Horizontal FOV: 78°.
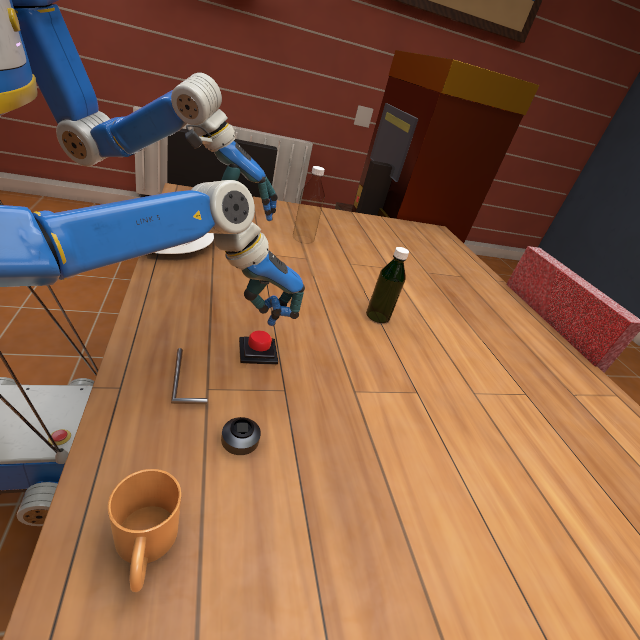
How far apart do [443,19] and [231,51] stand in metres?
1.441

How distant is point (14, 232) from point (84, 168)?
2.959 m

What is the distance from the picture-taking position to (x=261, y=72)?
8.674 ft

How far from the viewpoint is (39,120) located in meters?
2.565

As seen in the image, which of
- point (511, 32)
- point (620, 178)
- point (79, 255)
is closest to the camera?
point (79, 255)

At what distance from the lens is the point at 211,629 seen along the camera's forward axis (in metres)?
0.396

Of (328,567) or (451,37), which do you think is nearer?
(328,567)

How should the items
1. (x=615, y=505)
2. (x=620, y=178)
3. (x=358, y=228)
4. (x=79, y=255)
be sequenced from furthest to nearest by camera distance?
(x=620, y=178) > (x=358, y=228) > (x=615, y=505) > (x=79, y=255)

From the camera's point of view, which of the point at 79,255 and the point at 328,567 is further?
the point at 328,567

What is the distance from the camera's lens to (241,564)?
45.0 cm

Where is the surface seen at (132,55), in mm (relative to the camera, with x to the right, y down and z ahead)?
(-1169, -1649, 2460)

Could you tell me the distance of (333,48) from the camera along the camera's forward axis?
264.2 centimetres

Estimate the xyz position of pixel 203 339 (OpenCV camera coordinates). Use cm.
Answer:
(-22.1, 3.7, 74.8)

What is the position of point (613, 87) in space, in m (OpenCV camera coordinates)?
(2.354, -1.864, 3.164)

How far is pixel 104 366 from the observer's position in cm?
64.0

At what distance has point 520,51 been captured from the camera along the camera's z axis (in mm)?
2875

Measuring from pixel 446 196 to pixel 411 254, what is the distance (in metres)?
0.442

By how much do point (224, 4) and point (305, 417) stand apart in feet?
9.106

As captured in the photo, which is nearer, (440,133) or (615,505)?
(615,505)

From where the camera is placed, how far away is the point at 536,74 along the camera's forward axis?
2991 mm

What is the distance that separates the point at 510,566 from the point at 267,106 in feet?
9.719

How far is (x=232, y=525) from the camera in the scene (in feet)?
1.582

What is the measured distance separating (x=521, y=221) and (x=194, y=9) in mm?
3153
